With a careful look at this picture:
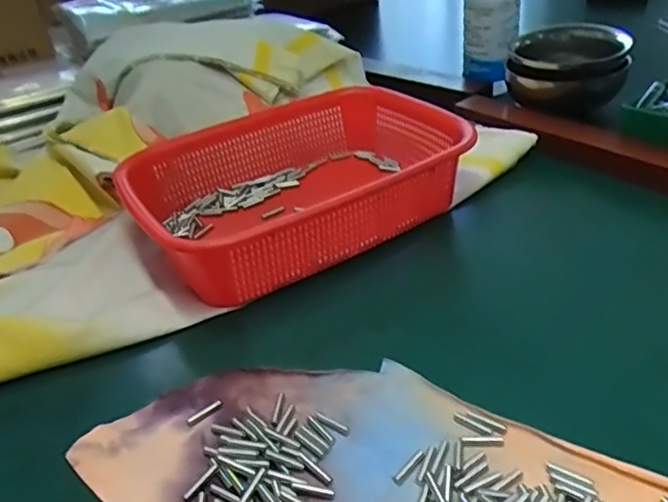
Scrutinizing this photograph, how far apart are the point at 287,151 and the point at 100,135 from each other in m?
0.237

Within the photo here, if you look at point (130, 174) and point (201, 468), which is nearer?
point (201, 468)

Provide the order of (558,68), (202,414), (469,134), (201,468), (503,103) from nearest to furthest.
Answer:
(201,468), (202,414), (469,134), (558,68), (503,103)

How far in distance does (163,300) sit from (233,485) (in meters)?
0.182

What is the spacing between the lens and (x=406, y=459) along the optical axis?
0.313 metres

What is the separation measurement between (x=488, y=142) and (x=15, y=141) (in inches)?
25.75

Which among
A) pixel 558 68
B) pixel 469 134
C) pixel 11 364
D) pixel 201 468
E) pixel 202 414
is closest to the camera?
pixel 201 468

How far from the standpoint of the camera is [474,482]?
0.968ft

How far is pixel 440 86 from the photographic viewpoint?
0.739 m

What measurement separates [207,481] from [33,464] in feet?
0.559

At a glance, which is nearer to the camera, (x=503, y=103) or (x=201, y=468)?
(x=201, y=468)

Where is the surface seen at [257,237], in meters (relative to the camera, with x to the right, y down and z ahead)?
(-0.054, -0.009, 0.399)

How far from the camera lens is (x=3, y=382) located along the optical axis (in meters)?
0.407

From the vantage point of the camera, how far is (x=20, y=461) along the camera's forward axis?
402 millimetres

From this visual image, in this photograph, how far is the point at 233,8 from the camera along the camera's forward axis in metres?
0.737

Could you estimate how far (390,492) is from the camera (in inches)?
11.75

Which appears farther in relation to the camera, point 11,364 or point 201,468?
point 11,364

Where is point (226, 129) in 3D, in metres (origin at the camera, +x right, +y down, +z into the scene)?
(-0.105, -0.118, 0.558)

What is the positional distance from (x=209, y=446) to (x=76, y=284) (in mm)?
239

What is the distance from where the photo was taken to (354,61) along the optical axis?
70.0 cm

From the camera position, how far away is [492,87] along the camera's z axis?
2.263ft

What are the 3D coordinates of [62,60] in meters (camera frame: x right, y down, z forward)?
(-0.428, -0.299, 0.898)

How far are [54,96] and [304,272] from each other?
56.7 centimetres
